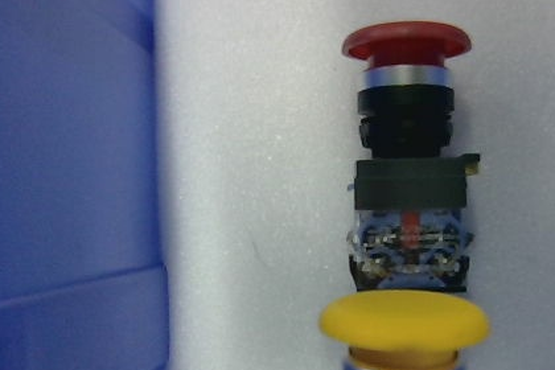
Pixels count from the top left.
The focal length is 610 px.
Input: What would a ruler say the red-capped button @ [397, 42] is, lengthwise?
Output: around 37 mm
Input: Can you estimate how wide the red-capped button @ [397, 42] actually is?
Output: around 11 mm
Input: whats closer to the camera the red-capped button @ [397, 42] or the yellow-capped button @ [373, 320]
Output: the yellow-capped button
